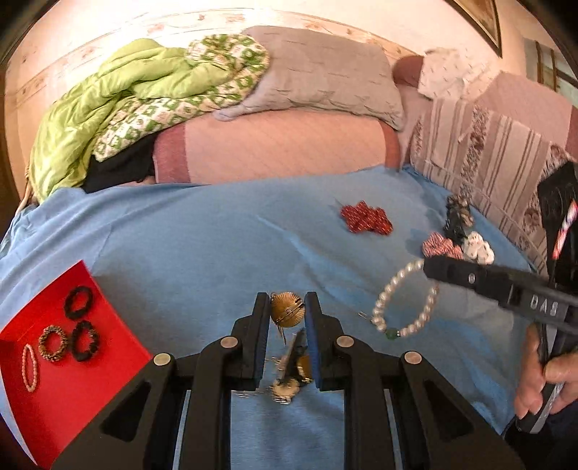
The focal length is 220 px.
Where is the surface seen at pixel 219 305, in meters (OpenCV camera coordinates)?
(-0.082, 0.077, 0.250)

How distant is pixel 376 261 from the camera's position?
331 mm

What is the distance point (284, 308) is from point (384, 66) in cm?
96.0

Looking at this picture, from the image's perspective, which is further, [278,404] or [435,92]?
[435,92]

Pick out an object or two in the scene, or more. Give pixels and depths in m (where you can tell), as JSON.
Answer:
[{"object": "green quilt", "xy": [145, 98], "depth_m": 0.425}, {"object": "red scrunchie", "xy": [367, 218], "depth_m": 0.376}, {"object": "white scrunchie", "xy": [479, 248]}, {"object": "brown beaded bracelet", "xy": [52, 342]}, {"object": "pink bracelet", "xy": [30, 367]}, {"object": "red box", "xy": [72, 362]}]

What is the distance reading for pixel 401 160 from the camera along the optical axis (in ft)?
2.392

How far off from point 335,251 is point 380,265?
0.075 m

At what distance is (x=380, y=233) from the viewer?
386mm

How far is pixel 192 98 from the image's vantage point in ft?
1.485

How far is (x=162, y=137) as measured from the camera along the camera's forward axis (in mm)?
481

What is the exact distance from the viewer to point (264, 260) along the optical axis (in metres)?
0.320

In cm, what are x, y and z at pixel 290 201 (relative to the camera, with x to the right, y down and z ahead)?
(0.7, -8.6, 47.0)

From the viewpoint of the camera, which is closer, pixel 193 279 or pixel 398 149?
pixel 193 279

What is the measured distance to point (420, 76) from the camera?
54.9 centimetres

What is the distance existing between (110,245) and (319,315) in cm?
39.7

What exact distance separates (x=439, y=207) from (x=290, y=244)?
45.9cm

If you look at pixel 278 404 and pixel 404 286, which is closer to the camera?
pixel 278 404

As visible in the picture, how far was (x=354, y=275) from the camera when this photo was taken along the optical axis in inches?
11.99
